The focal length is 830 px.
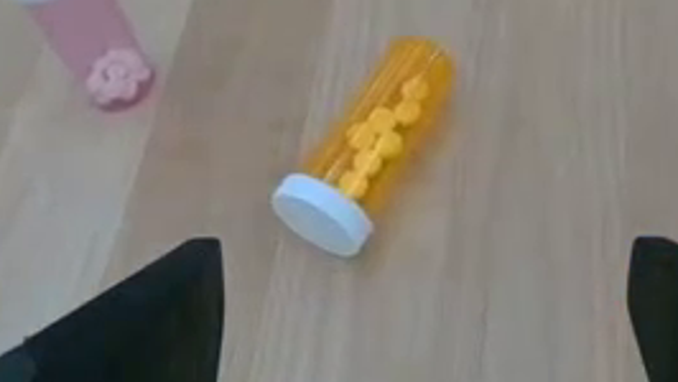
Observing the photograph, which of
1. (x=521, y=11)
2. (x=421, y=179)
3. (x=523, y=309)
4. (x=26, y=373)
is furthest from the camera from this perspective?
(x=521, y=11)

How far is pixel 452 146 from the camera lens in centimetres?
23.7

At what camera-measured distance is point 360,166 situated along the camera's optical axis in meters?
0.220

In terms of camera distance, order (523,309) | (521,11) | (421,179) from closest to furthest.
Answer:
(523,309) → (421,179) → (521,11)

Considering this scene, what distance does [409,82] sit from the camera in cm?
23.2

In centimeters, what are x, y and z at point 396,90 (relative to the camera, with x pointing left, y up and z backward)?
(-1.6, 2.9, -23.1)

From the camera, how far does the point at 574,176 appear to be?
227 millimetres

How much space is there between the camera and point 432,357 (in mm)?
209

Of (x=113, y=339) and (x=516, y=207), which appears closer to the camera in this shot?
(x=113, y=339)

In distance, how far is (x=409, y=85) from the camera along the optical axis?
23.1 cm

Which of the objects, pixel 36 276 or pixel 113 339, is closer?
pixel 113 339

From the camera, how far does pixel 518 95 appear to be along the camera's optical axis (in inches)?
9.53

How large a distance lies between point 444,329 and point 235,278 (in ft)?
0.189

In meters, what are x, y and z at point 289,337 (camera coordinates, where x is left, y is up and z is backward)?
(0.013, -0.038, -0.217)

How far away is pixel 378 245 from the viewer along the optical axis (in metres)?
0.226

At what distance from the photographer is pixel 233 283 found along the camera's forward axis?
0.740 ft

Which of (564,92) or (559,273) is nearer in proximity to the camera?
(559,273)

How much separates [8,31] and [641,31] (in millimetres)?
207

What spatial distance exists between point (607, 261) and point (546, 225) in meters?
0.018

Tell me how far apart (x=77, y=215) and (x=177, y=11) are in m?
0.077

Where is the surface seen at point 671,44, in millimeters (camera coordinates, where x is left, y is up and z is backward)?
(-100, 44, -243)

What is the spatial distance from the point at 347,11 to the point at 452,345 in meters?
0.114

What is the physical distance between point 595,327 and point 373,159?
2.79 inches
